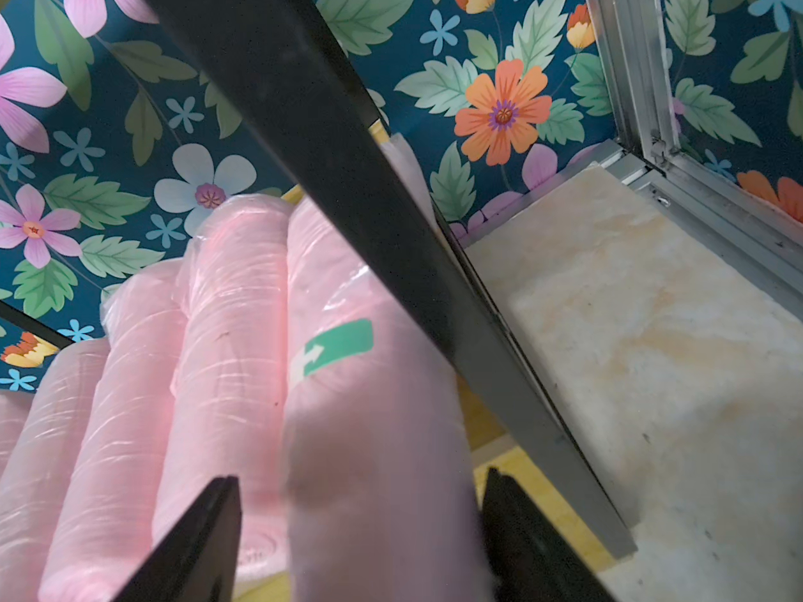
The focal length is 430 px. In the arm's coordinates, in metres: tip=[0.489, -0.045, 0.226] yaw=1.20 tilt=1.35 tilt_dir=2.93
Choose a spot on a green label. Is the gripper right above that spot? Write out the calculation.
Green label: at (335, 345)
Going straight down, the gripper lands at: (370, 502)
Gap right in the picture ~ 0.003 m
Gap up in the picture ~ 0.027 m
Picture right, in the arm's axes = (cos(yaw), sin(yaw)) = (cos(1.20), sin(1.20)) = (0.362, 0.932)
Picture up, in the arm's axes = (-sin(yaw), cos(yaw)) = (-0.932, 0.362)
Move = gap right * picture right + gap up * picture up = 0.003 * (0.362, 0.932) + 0.027 * (-0.932, 0.362) = (-0.024, 0.013) m
New position = tip + move = (0.489, -0.045) + (-0.024, 0.013) = (0.465, -0.032) m
Distance to move = sqrt((-0.024)**2 + 0.013**2) = 0.027 m
Lined up (within 0.02 m)? 0.027 >= 0.02, so no
